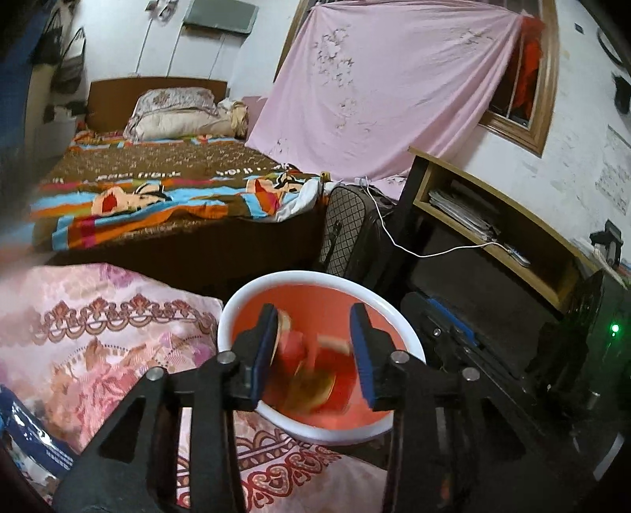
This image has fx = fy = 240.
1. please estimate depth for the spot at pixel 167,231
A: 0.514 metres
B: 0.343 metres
A: 0.514 metres
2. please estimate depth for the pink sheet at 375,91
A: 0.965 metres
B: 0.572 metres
A: 0.965 metres
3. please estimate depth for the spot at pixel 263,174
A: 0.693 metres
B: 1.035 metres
B: 1.035 metres
